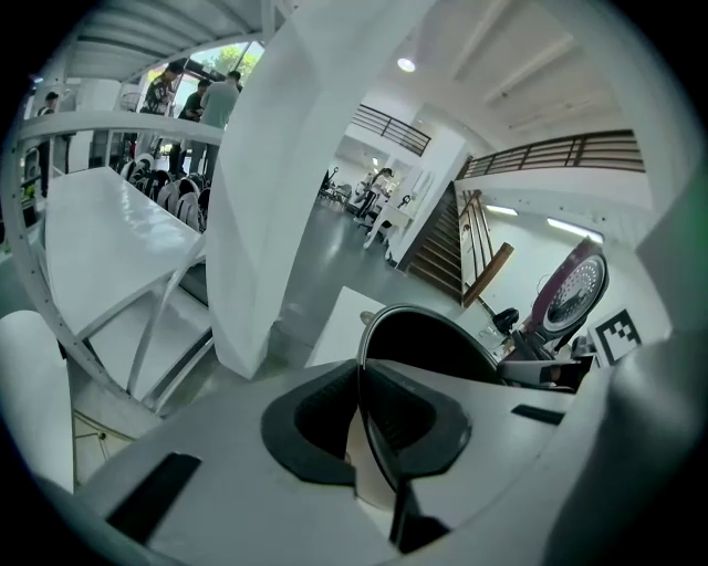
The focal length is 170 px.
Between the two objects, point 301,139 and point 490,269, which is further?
point 490,269

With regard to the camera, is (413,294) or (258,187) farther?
(413,294)

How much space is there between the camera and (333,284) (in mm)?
1618

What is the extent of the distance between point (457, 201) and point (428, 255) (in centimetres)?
286.9

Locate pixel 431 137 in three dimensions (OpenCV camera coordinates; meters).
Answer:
(2.388, -4.640, 4.144)

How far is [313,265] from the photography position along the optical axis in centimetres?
171.4

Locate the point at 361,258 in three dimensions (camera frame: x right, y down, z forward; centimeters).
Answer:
(4.5, -32.1, 234.3)

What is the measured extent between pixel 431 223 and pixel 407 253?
1.771 ft

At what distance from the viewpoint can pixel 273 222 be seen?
1.271 feet

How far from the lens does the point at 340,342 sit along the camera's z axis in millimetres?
312

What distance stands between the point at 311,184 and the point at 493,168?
518.2 centimetres

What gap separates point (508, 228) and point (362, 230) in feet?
11.771

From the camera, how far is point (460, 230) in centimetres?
348.0

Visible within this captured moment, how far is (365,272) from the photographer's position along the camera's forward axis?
207.0 centimetres

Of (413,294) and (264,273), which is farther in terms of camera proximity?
(413,294)

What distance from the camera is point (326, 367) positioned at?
3.58 inches

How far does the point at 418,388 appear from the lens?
67mm

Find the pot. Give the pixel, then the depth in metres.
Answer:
(431, 346), 0.169 metres
